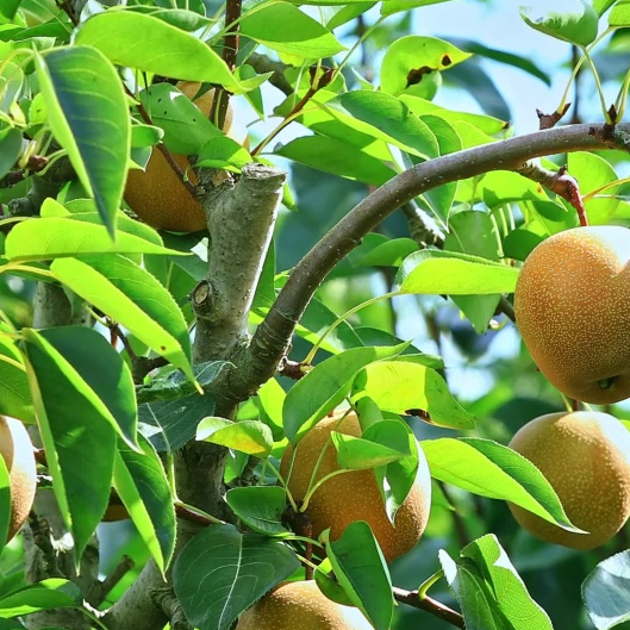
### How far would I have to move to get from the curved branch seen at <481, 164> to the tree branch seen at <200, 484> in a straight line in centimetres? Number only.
23.3

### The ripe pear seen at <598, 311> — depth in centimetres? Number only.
99.3

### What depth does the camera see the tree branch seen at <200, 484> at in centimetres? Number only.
107.8

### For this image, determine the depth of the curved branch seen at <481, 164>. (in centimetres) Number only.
96.5

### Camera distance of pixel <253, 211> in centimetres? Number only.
104.1

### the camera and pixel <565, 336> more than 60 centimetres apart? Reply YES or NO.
YES

